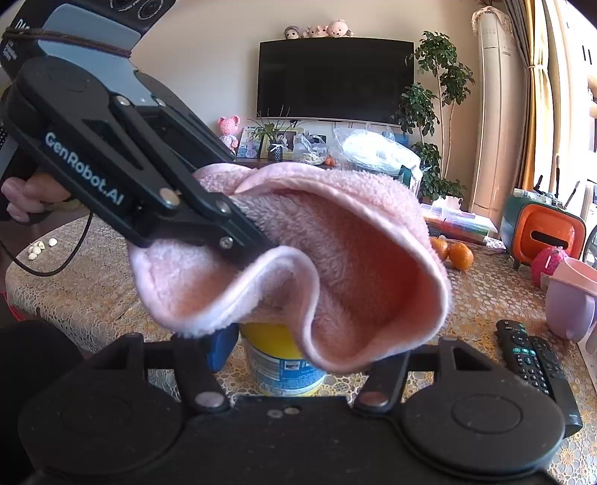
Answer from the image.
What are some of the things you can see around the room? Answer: A TV, plants, remotes, oranges, plush toys and a pink cloth.
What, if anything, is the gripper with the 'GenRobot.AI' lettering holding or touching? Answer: It is holding a fluffy pink cloth.
Distance of the towel near [355, 253] from the lens (mm)? Answer: About 100 millimetres.
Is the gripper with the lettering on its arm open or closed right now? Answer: Closed on something soft.
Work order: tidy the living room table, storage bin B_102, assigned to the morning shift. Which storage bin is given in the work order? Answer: The work order gives storage bin B_102.
